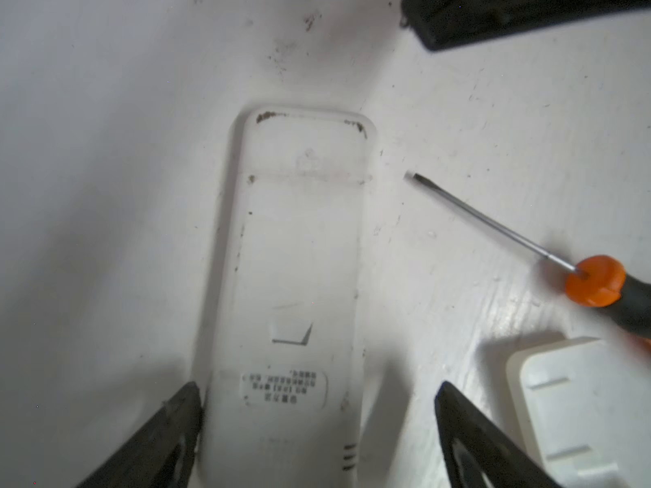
Question: Is the orange-and-black screwdriver at (623, 295) left or right of the robot hand?
Answer: right

Question: In order to align with the loose white cover at (574, 413), should the arm translate left or right?
Answer: right

Question: How far does the camera sit from the white remote control at (289, 271) (inches)? Roughly is fine. Number only.
Answer: 4

